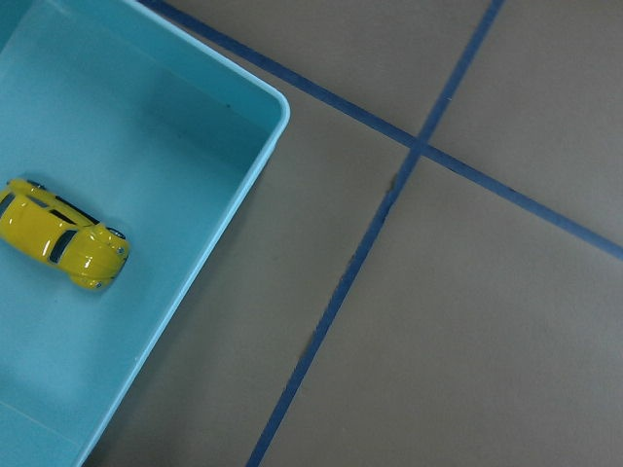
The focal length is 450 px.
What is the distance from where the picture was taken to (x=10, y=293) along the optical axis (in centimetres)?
36.6

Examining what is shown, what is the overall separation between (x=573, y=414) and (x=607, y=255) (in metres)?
0.144

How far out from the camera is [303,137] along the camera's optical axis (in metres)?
0.376

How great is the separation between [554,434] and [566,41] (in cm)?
34.3

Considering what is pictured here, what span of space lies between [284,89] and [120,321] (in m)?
0.235

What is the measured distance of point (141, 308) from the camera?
37.2 cm

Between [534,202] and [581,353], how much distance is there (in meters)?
0.140

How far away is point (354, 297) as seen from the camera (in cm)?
38.3

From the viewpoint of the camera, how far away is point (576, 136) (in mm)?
389

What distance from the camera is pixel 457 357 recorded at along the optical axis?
1.276 feet

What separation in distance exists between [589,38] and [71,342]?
50.8cm

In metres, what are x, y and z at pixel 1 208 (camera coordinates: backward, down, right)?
(-0.327, -0.017, -0.227)

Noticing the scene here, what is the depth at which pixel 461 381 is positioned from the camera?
0.390 metres

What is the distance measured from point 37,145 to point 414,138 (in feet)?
1.015

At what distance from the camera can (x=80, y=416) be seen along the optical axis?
37.3 centimetres

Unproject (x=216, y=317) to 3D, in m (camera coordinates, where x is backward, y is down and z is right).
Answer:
(-0.377, 0.072, -0.080)

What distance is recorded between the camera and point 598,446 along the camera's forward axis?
39.8cm

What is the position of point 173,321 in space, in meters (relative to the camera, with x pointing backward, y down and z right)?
(-0.375, 0.075, -0.116)
